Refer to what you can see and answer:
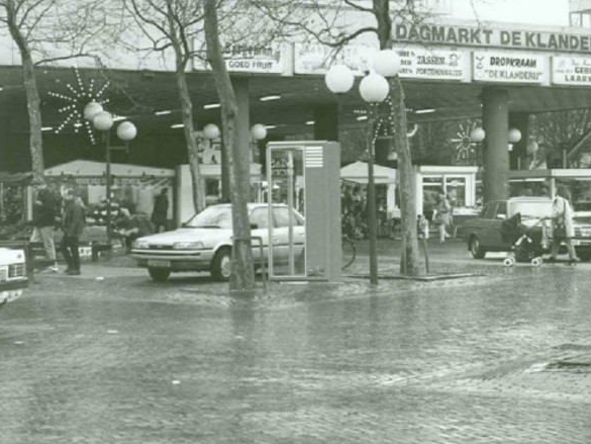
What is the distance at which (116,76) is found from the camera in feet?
113

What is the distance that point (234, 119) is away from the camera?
67.9ft

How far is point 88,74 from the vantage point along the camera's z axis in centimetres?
3475

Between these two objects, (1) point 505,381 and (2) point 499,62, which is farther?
(2) point 499,62

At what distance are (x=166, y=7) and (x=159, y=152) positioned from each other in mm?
28843

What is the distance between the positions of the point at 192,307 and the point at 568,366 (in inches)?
306

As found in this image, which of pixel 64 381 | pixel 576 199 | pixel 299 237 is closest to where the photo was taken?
pixel 64 381

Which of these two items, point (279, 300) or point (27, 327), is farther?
point (279, 300)

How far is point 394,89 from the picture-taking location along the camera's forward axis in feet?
78.9

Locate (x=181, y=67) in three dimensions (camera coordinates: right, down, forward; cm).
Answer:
(-273, -370, 3073)

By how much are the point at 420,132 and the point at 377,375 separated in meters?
62.0

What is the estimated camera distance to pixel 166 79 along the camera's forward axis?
36717 mm

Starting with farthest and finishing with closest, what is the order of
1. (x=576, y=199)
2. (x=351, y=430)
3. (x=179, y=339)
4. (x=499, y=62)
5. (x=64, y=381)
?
(x=576, y=199) > (x=499, y=62) > (x=179, y=339) > (x=64, y=381) > (x=351, y=430)

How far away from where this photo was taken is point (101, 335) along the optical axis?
1481 centimetres

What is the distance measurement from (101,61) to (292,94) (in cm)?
1145

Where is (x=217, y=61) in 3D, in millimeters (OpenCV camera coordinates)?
(-1232, -2545, 20376)

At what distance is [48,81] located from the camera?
37450mm

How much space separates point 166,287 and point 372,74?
513cm

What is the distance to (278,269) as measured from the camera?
23.9 meters

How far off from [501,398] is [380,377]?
156 cm

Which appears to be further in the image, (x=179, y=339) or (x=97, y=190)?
(x=97, y=190)

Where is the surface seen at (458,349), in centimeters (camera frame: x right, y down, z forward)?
(168, 132, 1339)

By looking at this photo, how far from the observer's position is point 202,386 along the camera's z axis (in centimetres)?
1058
